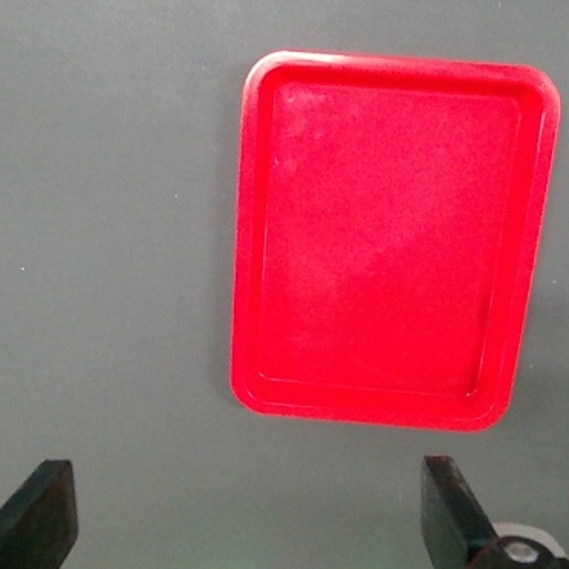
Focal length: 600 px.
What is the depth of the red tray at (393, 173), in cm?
53.9
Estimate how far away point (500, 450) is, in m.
0.592
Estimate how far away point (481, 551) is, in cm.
11.0
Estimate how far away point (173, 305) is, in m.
0.575
